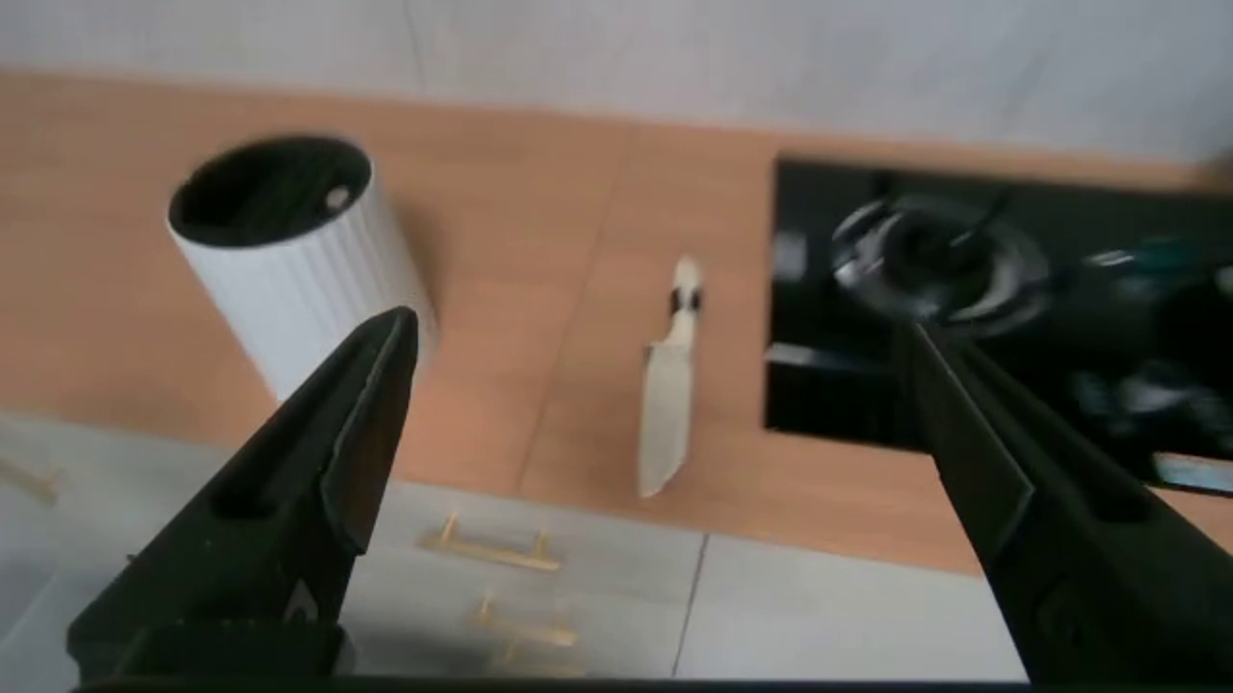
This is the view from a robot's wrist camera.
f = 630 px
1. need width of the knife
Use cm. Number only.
4.1
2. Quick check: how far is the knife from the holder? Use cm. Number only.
29.4
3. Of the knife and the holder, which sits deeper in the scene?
knife
